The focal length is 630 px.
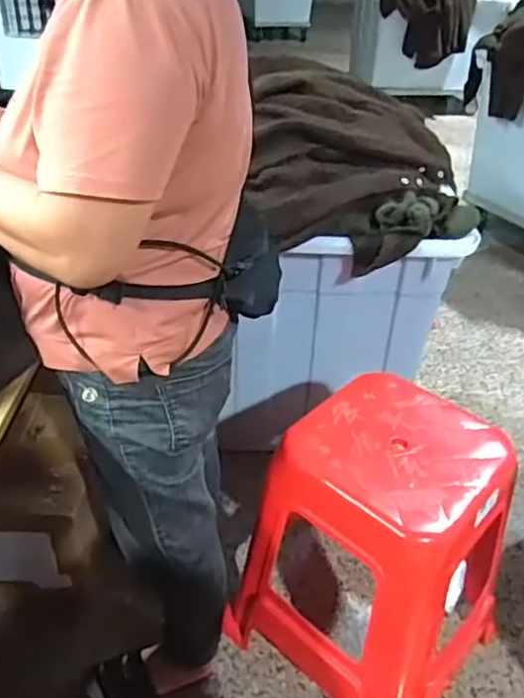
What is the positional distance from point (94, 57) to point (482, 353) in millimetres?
1773

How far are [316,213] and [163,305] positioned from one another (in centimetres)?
58.5

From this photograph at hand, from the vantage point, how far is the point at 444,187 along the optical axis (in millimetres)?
1470

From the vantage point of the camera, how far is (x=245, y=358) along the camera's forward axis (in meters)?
1.456

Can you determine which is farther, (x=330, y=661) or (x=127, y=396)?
(x=330, y=661)

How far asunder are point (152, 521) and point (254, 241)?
430mm

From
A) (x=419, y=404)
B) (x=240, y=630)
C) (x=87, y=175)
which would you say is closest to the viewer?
(x=87, y=175)

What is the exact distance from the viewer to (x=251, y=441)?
1.504 m

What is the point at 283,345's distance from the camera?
4.667ft

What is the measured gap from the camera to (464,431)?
3.572ft

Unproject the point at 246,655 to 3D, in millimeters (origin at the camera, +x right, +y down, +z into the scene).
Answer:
(-29, 585, 1215)

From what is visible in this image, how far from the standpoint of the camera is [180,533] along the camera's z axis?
0.947 metres

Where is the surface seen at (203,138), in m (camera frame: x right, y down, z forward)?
(-0.056, -0.202, 0.594)

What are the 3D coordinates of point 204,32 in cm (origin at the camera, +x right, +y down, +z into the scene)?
(-5.1, -28.0, 54.4)

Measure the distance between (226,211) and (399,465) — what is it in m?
0.504

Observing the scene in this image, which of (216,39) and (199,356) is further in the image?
(199,356)

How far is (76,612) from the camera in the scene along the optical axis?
130.6cm

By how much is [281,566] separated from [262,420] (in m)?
0.328

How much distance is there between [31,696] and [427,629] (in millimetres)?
756

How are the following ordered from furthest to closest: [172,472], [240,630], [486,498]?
[240,630] → [486,498] → [172,472]

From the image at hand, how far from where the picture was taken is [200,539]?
966 mm

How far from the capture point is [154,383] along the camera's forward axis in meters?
0.768

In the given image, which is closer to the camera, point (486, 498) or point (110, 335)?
point (110, 335)
